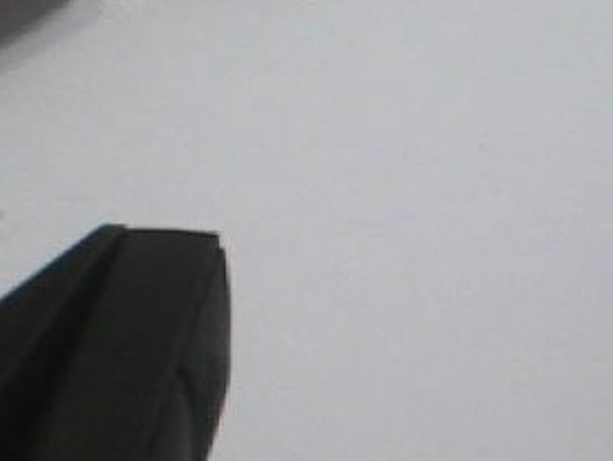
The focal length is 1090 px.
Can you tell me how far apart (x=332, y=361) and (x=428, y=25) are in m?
0.163

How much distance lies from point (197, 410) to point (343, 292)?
0.280 metres

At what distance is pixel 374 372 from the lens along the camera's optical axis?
0.365m

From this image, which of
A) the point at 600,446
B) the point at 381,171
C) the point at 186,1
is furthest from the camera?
the point at 186,1

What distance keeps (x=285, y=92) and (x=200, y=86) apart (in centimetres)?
3.7

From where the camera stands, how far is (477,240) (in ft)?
1.276

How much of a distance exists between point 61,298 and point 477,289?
28.7cm

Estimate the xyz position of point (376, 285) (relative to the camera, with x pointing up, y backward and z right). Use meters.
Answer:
(-0.019, -0.386, 0.024)

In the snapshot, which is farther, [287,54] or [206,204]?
[287,54]

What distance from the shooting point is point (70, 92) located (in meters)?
0.470

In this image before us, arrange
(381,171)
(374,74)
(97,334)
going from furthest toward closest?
(374,74) > (381,171) > (97,334)

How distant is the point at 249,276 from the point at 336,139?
0.068 metres

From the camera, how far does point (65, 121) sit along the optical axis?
460 mm

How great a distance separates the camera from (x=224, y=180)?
1.399ft

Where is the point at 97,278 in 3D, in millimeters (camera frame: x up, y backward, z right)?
(-4, -108, -19)

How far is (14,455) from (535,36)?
1.273ft

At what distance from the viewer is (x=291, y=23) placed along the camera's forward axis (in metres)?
0.477

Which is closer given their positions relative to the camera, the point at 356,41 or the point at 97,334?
the point at 97,334

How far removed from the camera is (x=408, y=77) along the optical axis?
445 millimetres

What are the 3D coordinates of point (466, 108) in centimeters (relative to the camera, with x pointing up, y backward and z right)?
(4.7, -42.8, 6.3)

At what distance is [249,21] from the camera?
18.97 inches

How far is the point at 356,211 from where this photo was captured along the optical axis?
0.407 m
